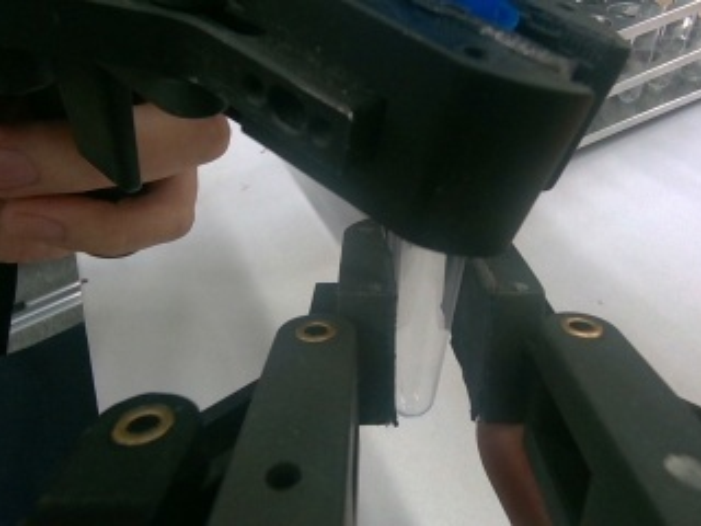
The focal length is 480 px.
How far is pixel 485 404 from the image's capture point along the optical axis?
8.2 centimetres

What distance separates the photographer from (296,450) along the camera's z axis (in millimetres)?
53

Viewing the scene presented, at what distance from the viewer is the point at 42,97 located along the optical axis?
12.0cm

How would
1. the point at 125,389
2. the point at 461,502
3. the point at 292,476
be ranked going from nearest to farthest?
1. the point at 292,476
2. the point at 461,502
3. the point at 125,389

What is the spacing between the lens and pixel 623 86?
0.249 metres

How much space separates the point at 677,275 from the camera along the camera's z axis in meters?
0.207

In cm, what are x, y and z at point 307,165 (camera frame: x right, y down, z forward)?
(-0.6, -1.3, 6.6)

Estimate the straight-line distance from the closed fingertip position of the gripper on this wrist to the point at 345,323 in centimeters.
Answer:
3.9

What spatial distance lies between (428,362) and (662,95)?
0.917ft

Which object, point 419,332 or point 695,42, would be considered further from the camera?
point 695,42

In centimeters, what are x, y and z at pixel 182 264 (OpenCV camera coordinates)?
(-9.1, 0.1, 26.8)

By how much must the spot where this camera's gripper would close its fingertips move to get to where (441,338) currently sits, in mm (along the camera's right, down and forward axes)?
(1, 8, -19)

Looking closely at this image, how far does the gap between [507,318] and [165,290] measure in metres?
0.216

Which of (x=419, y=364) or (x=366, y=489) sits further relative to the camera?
(x=366, y=489)

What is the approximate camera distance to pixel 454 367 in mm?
197

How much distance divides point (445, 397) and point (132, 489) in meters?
0.152

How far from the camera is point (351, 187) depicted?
0.064 m

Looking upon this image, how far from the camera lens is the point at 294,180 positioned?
303 mm

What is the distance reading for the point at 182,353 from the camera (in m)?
0.225

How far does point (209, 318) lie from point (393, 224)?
7.59 inches

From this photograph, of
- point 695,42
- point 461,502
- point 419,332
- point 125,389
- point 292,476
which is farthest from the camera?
point 695,42

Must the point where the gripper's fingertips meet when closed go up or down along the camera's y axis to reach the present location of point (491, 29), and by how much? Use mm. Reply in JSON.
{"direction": "up", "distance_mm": 35}

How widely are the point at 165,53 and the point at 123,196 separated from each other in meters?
0.082

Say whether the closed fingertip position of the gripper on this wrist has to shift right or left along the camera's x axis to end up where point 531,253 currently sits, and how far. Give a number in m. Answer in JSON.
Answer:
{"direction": "right", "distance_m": 0.073}

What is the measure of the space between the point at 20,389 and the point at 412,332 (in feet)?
0.937

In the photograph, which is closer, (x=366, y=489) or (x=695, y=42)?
(x=366, y=489)

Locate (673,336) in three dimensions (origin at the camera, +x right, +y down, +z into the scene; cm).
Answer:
(13.4, 3.1, 18.7)
